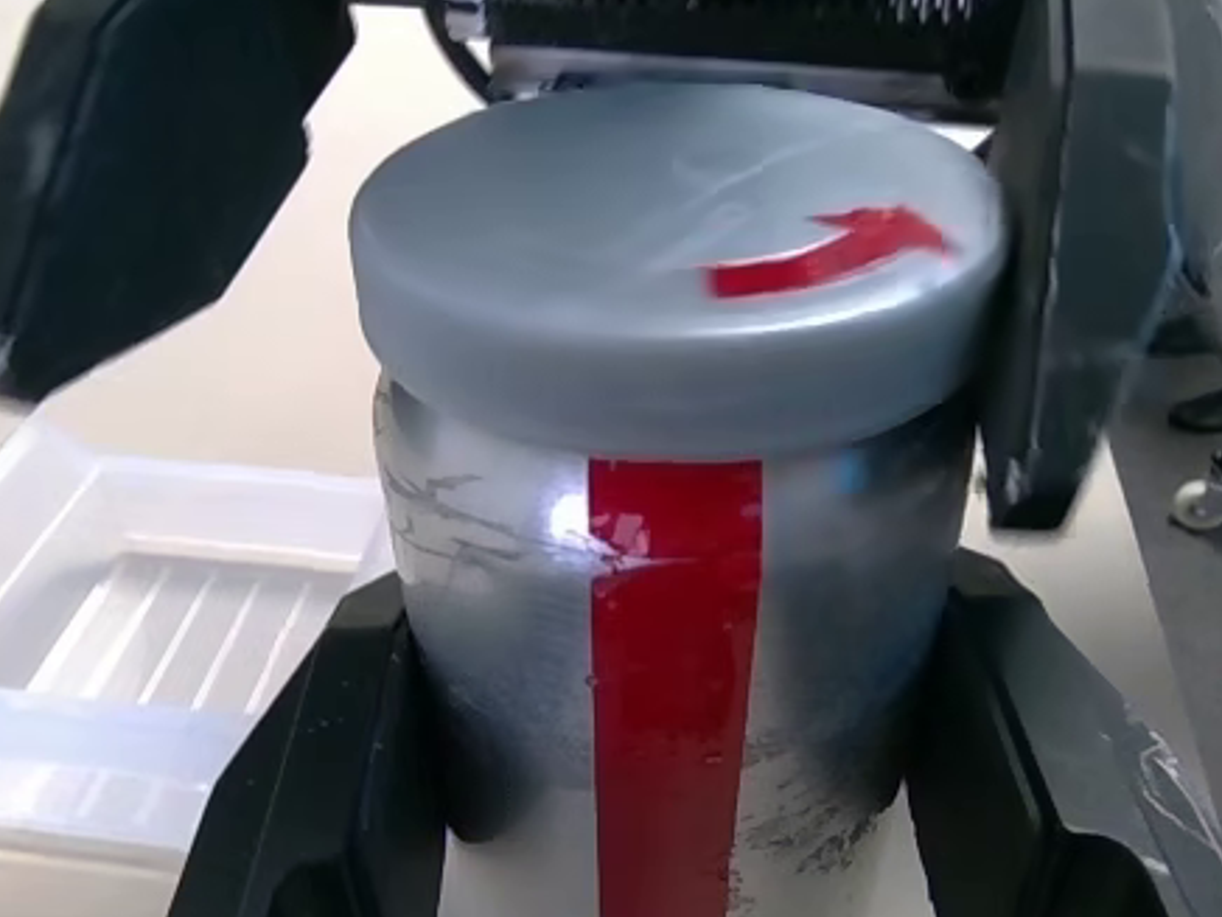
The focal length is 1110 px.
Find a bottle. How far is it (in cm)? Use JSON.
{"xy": [668, 680], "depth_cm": 8.7}
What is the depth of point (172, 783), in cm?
20.5
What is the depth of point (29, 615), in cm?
25.9
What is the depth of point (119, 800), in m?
0.209
